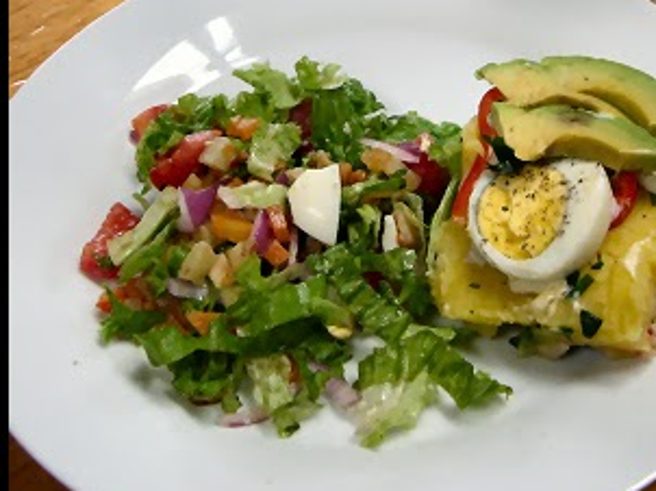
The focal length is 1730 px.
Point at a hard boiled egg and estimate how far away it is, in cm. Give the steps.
Location: (541, 218)
Endpoints: (472, 237), (611, 198)
Size in the image = √((611 − 472)² + (237 − 198)²) = 144 px
Real size ≈ 4.8 cm
Distance from the camera = focal length × real size ÷ size in the image = 1730 × 4.8 ÷ 144 = 57.7 cm
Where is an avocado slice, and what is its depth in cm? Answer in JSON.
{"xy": [600, 87], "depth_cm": 60.5}
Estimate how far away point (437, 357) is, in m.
0.56
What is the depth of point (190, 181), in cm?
61.4
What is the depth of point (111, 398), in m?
0.56
